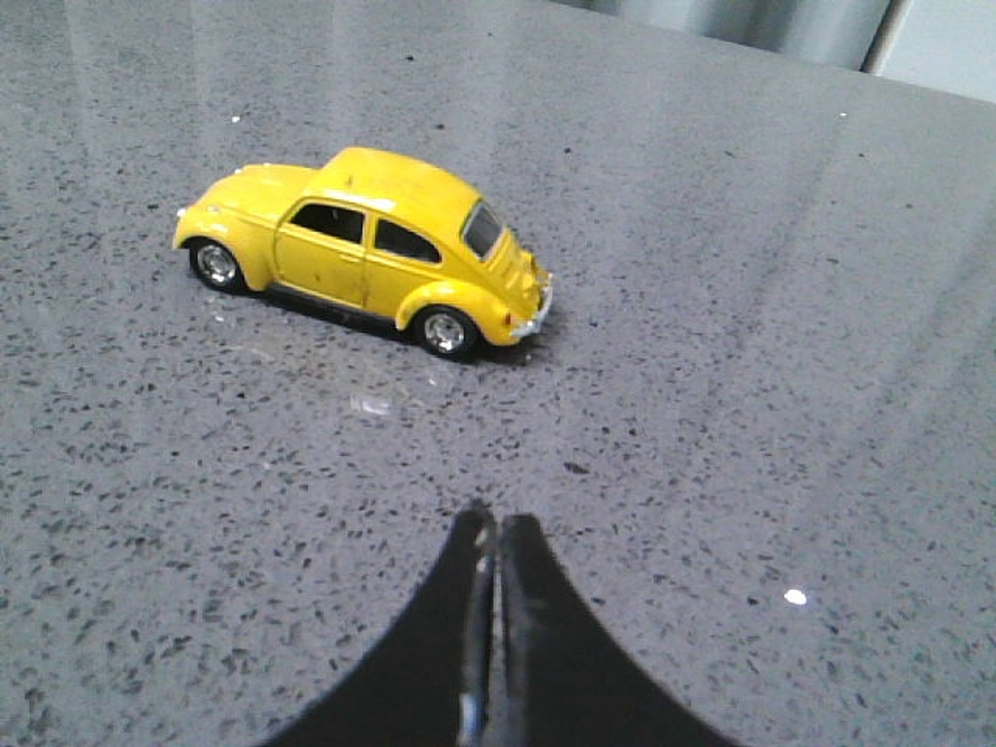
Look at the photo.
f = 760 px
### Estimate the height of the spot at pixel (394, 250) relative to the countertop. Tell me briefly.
The spot at pixel (394, 250) is 1.0 inches above the countertop.

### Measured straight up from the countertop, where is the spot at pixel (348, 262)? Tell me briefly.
Measured up from the countertop, the spot at pixel (348, 262) is at 0.7 inches.

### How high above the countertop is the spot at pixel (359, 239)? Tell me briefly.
Relative to the countertop, the height of the spot at pixel (359, 239) is 1.0 inches.

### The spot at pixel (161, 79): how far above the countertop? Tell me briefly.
Relative to the countertop, the height of the spot at pixel (161, 79) is 0.0 inches.

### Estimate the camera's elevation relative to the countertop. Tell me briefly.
The camera is 5.2 inches above the countertop.

